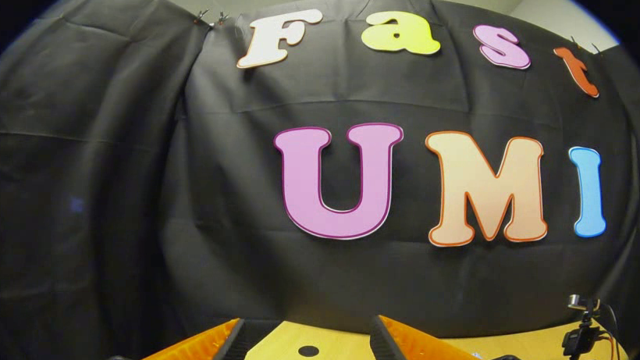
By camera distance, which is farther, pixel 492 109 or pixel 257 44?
pixel 257 44

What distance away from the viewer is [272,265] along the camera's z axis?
61.0 centimetres

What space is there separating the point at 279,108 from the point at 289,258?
45.6 cm

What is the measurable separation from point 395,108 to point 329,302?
577mm

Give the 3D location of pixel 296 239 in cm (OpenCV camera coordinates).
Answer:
(-5.8, 16.4, 59.2)

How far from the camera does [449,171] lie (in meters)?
0.502

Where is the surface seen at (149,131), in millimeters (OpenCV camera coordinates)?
(-531, -196, 646)

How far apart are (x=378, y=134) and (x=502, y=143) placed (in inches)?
12.15

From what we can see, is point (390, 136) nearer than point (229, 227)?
Yes

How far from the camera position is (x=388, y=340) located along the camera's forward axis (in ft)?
0.329

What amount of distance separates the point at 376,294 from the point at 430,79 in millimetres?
639

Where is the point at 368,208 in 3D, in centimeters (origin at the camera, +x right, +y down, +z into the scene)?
(10.8, 7.2, 54.7)

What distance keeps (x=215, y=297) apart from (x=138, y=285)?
26.4 centimetres

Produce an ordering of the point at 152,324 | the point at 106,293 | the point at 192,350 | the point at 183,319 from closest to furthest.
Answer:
the point at 192,350 → the point at 106,293 → the point at 152,324 → the point at 183,319

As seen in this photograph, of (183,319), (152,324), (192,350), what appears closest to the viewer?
(192,350)

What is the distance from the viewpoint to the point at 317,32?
69.3cm

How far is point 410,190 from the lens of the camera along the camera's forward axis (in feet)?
1.733

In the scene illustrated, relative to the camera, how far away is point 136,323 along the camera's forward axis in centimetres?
50.6

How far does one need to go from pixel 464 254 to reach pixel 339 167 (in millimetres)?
373

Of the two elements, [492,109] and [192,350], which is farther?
[492,109]

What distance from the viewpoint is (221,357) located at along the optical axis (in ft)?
0.266

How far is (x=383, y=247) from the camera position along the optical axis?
534 mm

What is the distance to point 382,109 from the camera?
579 millimetres
